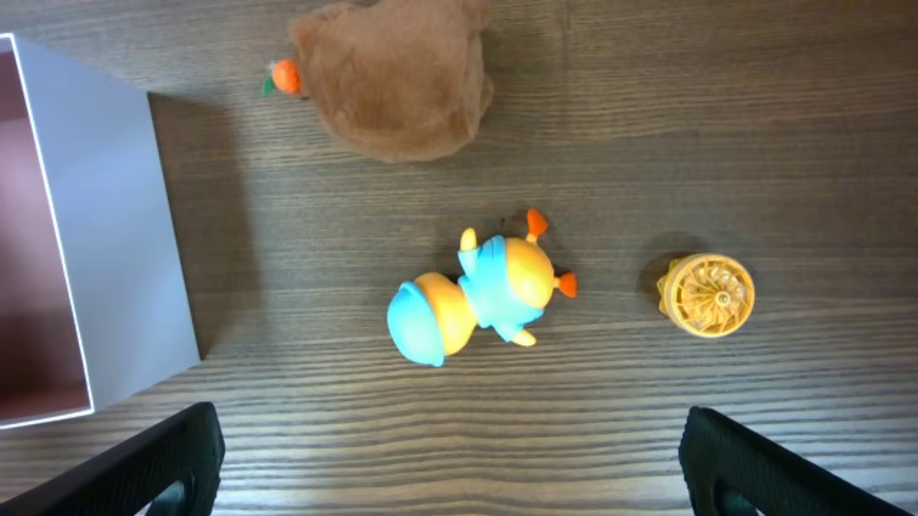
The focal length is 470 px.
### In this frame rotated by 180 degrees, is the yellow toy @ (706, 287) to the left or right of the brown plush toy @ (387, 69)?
left

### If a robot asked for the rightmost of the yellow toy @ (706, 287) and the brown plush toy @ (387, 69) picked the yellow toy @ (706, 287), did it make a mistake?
no

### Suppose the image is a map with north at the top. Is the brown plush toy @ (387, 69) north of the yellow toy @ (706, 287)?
yes

